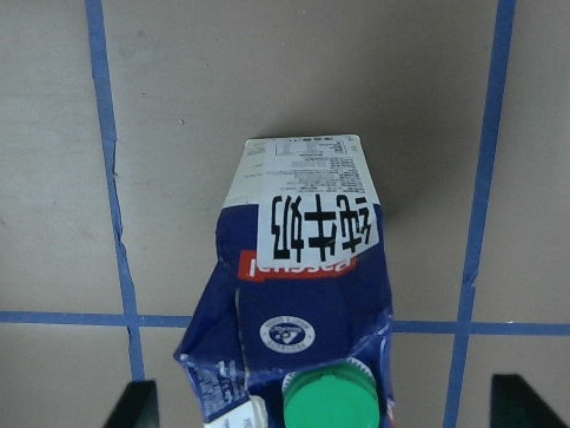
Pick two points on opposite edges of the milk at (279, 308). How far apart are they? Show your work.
True size ≈ 6.8 cm
Edge pixels: (195, 312), (391, 303)
Apparent size = √((391 - 195)² + (312 - 303)²) = 196 px
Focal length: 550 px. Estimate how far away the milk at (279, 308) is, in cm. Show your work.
Depth = focal length × true size / apparent size = 550 × 6.8 / 196 = 19.1 cm
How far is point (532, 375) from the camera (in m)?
0.398
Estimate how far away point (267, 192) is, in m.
0.251
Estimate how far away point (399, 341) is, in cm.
39.4
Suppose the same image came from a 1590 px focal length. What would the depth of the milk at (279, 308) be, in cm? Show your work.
Depth = focal length × true size / apparent size = 1590 × 6.8 / 196 = 55.2 cm
